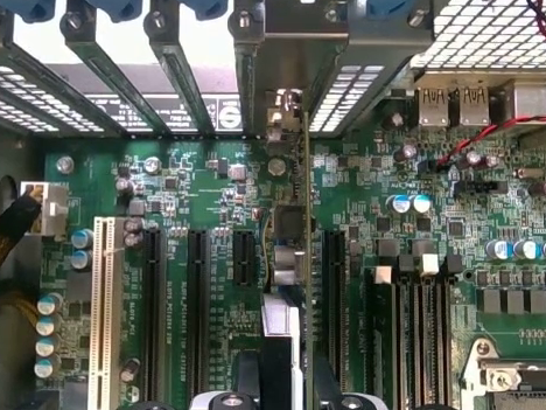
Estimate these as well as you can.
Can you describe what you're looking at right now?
I'm looking down into an open computer case, with a green circuit board, several long slots, metal slot covers along the top and part of a gripper at the bottom edge.
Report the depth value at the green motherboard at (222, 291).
21.2 centimeters
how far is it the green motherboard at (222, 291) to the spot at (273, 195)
5.0 centimeters
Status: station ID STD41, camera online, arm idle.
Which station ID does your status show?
Station ID STD41
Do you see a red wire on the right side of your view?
Yes, there is a red wire on the right.
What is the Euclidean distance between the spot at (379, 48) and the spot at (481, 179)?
13.1 centimeters
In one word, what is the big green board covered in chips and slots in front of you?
Motherboard
